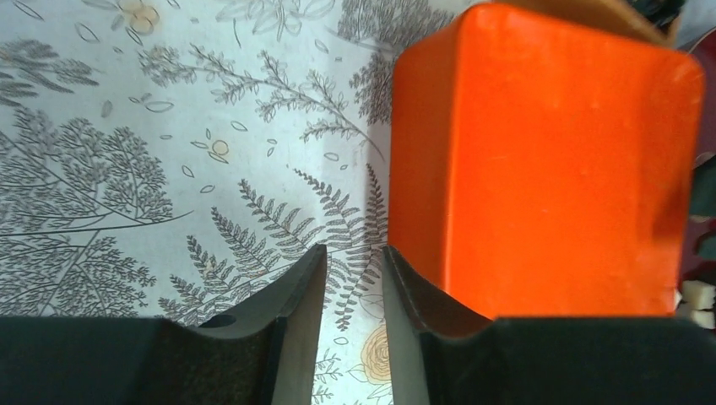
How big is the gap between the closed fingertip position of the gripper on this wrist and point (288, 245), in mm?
61

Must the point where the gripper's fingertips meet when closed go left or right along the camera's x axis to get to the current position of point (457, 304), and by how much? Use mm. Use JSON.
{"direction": "right", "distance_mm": 26}

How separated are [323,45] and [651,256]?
9.37 inches

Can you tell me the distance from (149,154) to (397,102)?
131 mm

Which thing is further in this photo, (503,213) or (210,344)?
(503,213)

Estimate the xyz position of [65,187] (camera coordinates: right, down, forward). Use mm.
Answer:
(-127, -8, 155)

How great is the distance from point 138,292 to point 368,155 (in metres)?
0.137

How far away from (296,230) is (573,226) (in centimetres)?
15.3

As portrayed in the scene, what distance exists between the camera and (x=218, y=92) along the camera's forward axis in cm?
17.6

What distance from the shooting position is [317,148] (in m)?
0.199

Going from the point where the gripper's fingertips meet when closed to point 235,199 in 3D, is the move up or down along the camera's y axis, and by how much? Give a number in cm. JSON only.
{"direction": "up", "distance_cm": 2.2}

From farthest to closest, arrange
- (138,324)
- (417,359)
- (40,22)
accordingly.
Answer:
(40,22) > (417,359) > (138,324)

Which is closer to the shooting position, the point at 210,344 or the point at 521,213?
the point at 210,344

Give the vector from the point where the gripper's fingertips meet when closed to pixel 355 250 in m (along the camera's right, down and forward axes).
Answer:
(-0.001, 0.007, 0.065)

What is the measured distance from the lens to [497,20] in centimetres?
16.5

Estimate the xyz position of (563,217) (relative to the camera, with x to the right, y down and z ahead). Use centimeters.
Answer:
(11.1, 0.6, 19.6)

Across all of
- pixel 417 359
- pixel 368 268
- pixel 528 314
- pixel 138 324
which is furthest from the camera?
pixel 368 268

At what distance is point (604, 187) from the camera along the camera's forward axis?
0.207 metres

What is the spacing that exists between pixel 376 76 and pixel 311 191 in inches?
3.00

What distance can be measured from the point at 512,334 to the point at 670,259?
0.274 m

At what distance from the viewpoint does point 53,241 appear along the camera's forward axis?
15.5 centimetres

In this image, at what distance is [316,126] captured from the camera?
7.78 inches

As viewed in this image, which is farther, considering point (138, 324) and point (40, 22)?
point (40, 22)

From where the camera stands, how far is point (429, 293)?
9.4 cm

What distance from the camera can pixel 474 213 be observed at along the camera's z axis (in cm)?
17.0

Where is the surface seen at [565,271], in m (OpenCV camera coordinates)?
(0.113, 0.036, 0.199)

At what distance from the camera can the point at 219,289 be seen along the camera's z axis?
0.185 metres
